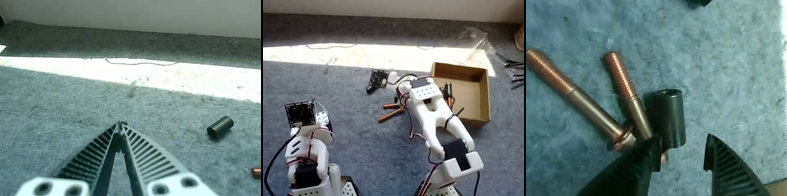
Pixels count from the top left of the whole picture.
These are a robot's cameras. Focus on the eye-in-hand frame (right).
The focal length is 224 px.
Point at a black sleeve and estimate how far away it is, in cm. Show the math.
Pixel: (668, 114)
Edges: (661, 90), (674, 147)
Size in the image = √((674 - 661)² + (147 - 90)²) = 58 px
Real size ≈ 3.6 cm
Distance from the camera = focal length · real size / size in the image = 224 · 3.6 / 58 = 13.9 cm
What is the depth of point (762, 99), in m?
0.17
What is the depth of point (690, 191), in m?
0.17
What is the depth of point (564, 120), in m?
0.13
